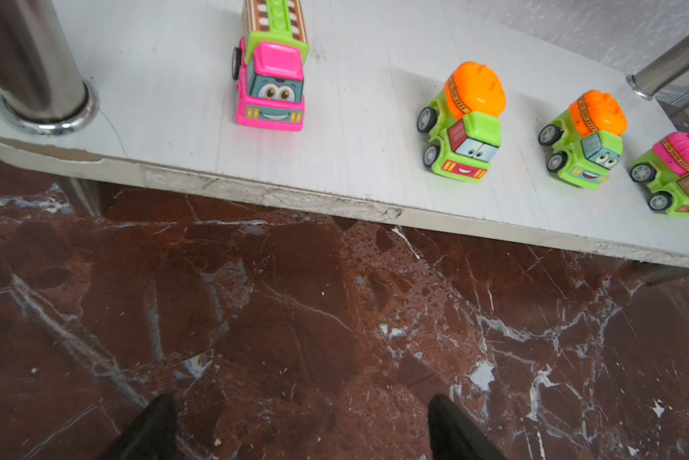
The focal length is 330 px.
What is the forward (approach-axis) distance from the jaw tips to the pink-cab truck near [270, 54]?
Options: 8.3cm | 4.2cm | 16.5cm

8.3cm

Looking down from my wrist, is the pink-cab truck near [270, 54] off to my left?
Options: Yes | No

Yes

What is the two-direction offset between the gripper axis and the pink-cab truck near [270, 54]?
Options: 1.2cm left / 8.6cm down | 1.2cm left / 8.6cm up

1.2cm left / 8.6cm up

